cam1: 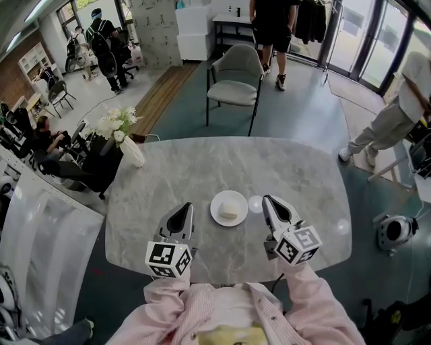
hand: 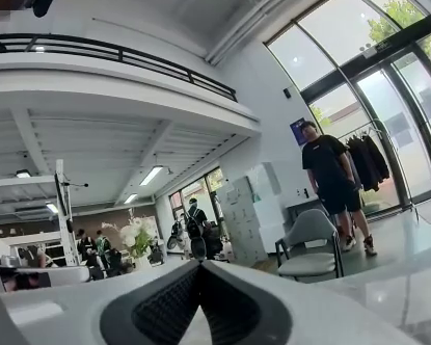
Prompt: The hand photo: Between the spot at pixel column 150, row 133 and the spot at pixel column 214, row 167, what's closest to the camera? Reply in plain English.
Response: The spot at pixel column 150, row 133, by the look of it.

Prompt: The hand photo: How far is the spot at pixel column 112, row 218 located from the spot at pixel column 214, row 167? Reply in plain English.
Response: About 3.51 m apart.

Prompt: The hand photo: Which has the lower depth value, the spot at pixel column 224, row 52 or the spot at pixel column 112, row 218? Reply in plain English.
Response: The spot at pixel column 224, row 52, I think.

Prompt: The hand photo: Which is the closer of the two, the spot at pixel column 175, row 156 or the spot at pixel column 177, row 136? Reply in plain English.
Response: Should be the spot at pixel column 177, row 136.

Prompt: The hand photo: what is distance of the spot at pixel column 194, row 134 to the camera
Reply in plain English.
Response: About 3.09 m.

